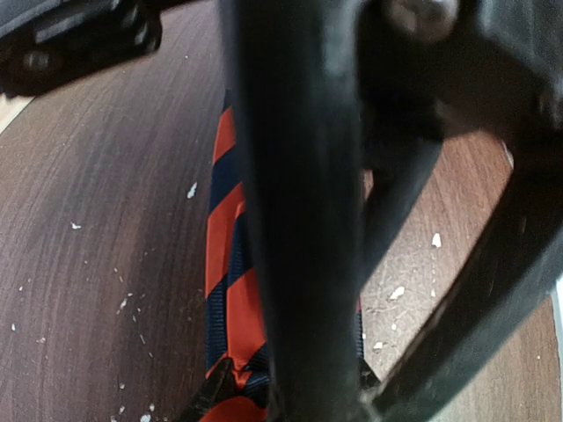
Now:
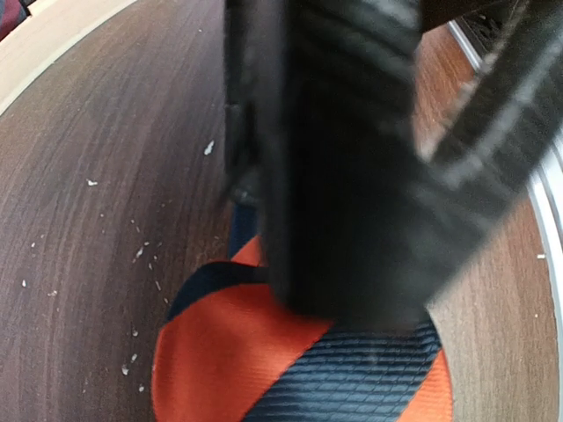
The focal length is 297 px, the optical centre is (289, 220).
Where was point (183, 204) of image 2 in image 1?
[166, 253]
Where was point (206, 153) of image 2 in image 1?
[189, 196]
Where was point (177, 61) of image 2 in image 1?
[162, 91]
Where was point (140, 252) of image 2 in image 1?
[124, 303]
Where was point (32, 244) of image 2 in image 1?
[20, 288]
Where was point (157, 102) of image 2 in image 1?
[140, 138]
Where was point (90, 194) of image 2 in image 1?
[74, 238]
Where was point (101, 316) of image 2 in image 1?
[88, 367]
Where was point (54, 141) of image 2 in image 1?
[39, 177]
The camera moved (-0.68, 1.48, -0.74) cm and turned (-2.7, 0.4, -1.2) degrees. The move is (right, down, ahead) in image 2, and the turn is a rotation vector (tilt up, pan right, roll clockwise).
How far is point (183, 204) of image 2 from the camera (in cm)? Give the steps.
Match in image 1: (166, 253)
Lens distortion: too large to triangulate
Estimated depth ≈ 12.9 cm
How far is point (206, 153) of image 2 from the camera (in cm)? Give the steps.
Match in image 1: (189, 196)
Lens distortion: small
Corrected for the turn = (189, 196) rotated by (2.7, -0.4, 1.2) degrees = (187, 180)
Disparity in y = 180 − 153 = 27 px
Pixels from centre = 180 − 220 = -40 px
Depth = (focal length × move down − pixels from centre × move ahead) ÷ disparity = (297 × 1.48 − (-40) × (-0.74)) ÷ 27 = (439.56 − 29.6) ÷ 27 = 409.96 ÷ 27 = 15.2 cm
